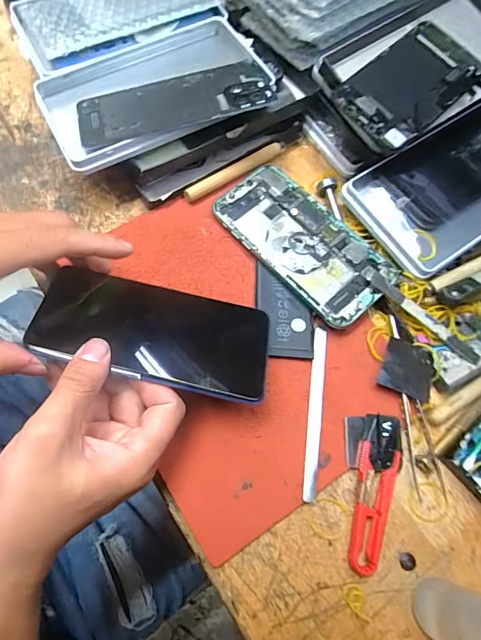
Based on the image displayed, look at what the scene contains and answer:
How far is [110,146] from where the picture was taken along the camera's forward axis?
11.43 inches

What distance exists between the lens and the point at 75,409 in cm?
20.9

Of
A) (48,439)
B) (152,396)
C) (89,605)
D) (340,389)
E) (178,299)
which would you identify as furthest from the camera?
(89,605)

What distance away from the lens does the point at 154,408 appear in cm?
24.1

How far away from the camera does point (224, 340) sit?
0.922 feet

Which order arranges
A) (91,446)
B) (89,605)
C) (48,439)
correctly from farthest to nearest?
(89,605) → (91,446) → (48,439)

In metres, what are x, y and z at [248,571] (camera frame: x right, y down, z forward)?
(0.003, 0.168, 0.270)

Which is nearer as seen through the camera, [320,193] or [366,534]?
[366,534]

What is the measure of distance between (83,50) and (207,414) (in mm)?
324

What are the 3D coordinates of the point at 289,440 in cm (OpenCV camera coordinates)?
(3.2, 8.8, 29.7)

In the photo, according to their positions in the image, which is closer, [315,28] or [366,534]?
[366,534]

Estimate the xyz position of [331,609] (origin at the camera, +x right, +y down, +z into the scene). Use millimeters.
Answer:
(56, 189, 272)

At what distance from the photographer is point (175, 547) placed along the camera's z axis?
43.5 cm

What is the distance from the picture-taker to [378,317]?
13.58 inches

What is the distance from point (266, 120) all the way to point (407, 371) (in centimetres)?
23.5

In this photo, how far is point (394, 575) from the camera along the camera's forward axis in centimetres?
28.7

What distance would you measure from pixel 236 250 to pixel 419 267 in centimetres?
14.3

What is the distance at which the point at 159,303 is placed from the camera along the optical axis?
279 millimetres

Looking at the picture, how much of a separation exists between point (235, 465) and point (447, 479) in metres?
0.15

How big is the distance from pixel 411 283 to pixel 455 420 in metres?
0.11

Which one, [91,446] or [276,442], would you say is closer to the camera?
[91,446]

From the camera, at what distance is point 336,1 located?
322mm

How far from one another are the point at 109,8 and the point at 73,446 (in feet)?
1.25
